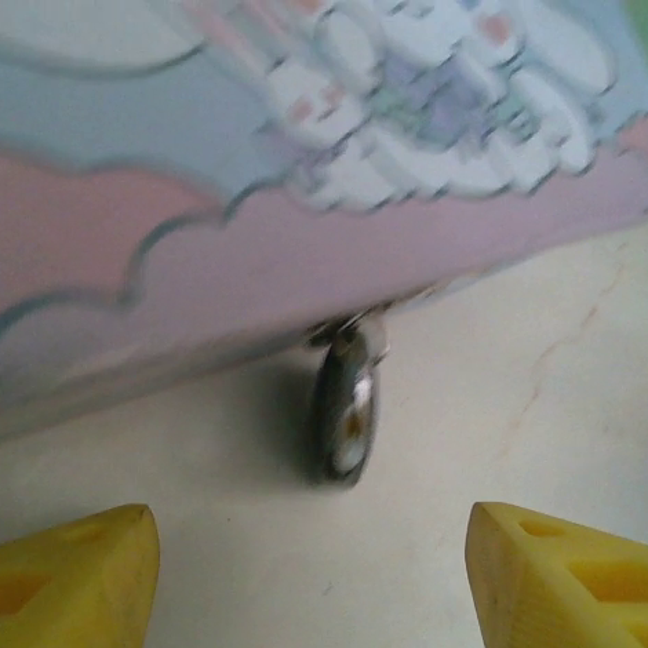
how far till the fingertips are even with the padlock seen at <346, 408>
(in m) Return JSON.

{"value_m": 0.021}

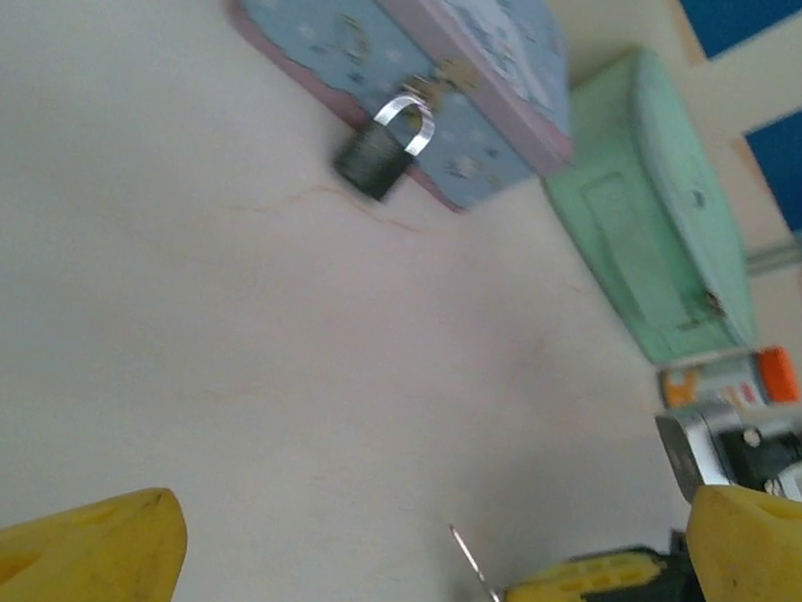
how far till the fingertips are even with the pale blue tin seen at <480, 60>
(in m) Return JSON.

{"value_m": 0.197}

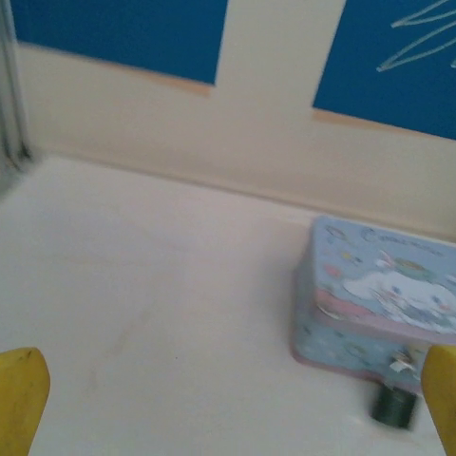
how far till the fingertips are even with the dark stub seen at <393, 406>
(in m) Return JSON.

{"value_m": 0.133}

